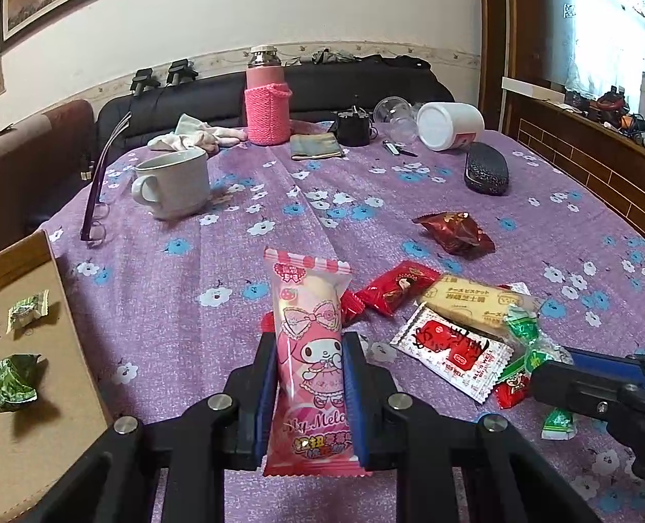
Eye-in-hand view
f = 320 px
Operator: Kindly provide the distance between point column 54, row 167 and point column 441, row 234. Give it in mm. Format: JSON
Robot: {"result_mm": 1678}
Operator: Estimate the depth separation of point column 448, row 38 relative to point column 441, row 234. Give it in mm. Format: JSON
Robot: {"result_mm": 1125}
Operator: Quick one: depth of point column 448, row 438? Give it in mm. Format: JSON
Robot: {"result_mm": 68}
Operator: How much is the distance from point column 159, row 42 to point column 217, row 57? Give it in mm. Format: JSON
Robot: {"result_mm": 363}
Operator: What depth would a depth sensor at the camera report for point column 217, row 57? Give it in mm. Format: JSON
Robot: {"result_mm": 1355}
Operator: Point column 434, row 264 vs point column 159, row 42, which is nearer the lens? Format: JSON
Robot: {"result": "point column 434, row 264"}
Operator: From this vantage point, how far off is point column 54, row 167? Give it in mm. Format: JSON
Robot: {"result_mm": 1070}
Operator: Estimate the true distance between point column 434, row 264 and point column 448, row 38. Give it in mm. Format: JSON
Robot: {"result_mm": 1862}
